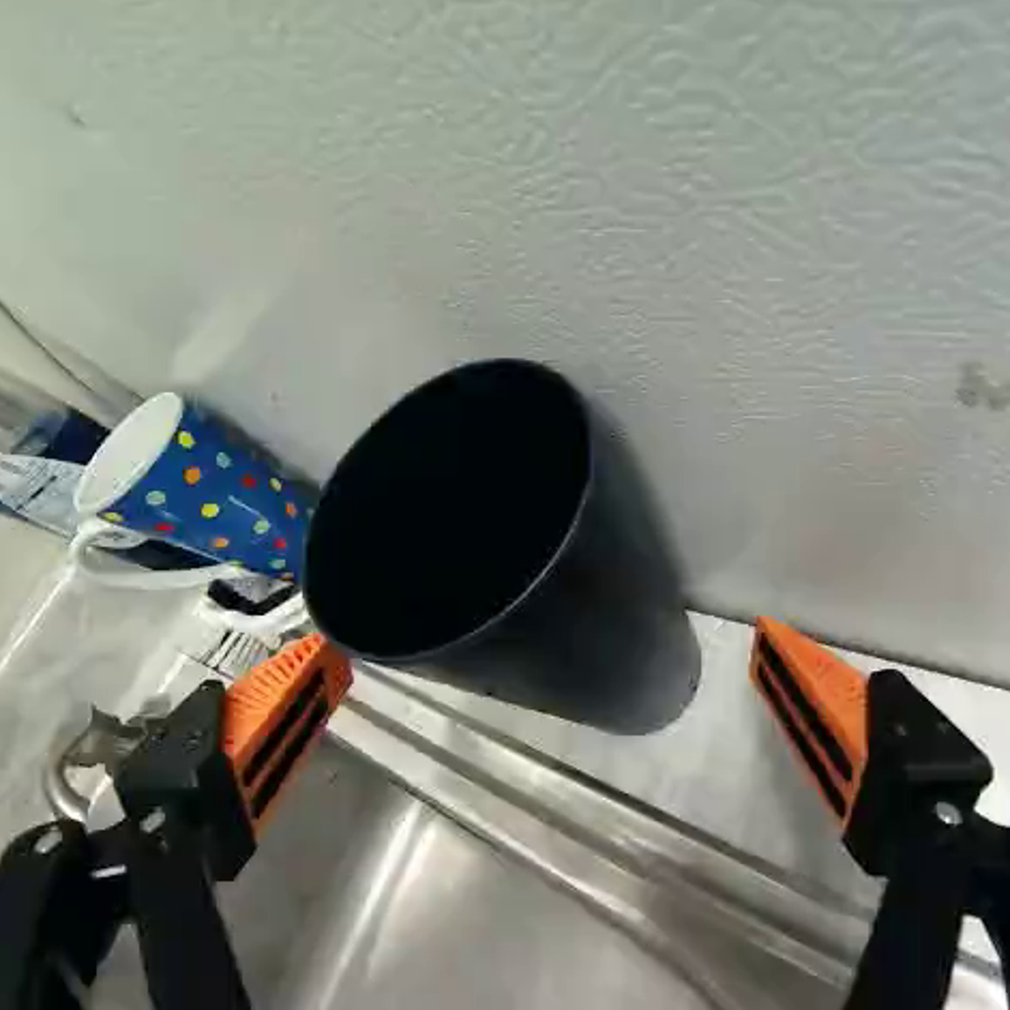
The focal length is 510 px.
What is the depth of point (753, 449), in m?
0.13
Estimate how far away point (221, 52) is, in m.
0.10
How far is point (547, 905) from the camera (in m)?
0.40
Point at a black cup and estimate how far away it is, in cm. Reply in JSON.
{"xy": [485, 550], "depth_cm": 19.9}
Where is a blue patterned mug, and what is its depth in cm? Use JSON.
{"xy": [174, 474], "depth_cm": 30.1}
